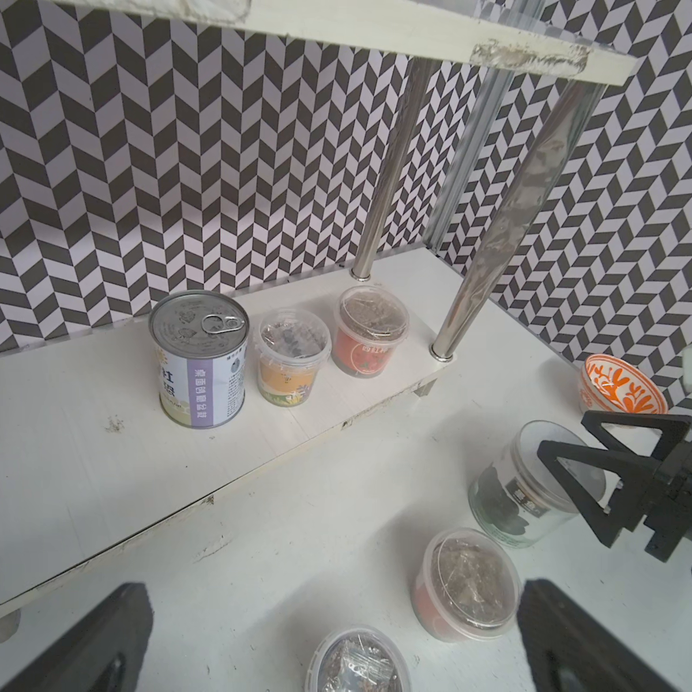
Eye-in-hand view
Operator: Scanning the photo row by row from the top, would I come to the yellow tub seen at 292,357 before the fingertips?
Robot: Yes
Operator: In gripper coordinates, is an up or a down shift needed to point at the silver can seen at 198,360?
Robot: Down
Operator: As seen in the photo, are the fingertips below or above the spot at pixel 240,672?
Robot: Above
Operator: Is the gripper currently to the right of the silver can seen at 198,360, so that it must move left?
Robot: Yes
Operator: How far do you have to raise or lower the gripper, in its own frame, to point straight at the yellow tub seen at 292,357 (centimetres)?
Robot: 5.2cm down
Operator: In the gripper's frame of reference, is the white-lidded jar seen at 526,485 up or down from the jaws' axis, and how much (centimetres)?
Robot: 15.7cm down
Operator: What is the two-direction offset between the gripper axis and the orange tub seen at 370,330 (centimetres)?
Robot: 5.3cm right, 4.9cm down
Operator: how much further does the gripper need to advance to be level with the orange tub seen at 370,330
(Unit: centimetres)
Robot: 28.9cm
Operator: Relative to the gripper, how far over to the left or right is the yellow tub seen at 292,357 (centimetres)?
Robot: 2.0cm left
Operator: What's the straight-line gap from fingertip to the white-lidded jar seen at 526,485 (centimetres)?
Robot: 32.2cm
